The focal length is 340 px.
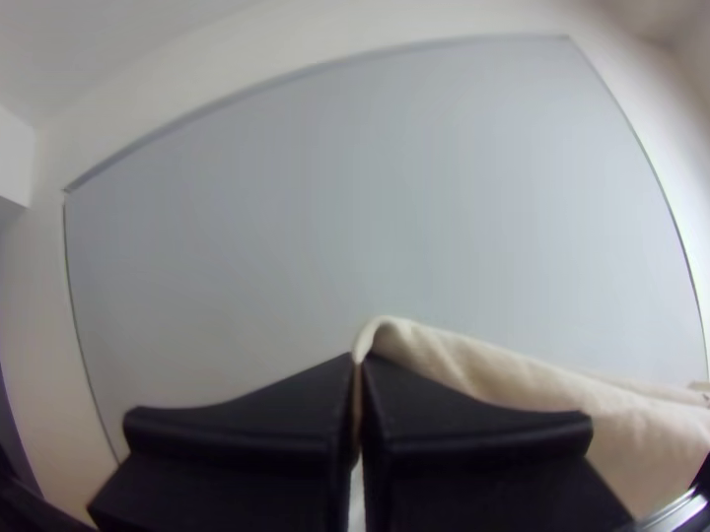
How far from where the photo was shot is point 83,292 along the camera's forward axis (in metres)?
0.74

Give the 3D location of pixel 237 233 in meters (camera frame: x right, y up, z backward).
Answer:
(-0.275, 0.076, -0.760)

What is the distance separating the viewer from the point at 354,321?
28.29 inches

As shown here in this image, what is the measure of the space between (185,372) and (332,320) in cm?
37.3

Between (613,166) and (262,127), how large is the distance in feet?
3.41

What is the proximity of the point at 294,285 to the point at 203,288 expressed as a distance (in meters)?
0.22

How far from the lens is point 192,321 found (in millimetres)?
722

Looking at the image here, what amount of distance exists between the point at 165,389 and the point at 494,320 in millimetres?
790

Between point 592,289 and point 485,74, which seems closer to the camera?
point 592,289

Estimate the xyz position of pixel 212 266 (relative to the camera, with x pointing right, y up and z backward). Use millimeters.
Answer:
(-332, 0, -746)

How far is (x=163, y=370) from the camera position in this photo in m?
0.70

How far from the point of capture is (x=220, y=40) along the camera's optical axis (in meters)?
0.88

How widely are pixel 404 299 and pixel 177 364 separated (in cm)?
55.2

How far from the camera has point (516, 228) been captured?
0.75 m

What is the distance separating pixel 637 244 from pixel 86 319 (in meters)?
1.60

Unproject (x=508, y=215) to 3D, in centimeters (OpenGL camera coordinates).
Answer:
(37.1, 12.4, -76.1)

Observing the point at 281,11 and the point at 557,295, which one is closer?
the point at 557,295

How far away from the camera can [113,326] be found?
2.357ft

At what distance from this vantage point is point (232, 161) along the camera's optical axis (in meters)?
0.80

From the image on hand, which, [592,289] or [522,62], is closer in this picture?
[592,289]

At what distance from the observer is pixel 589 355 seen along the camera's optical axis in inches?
27.20
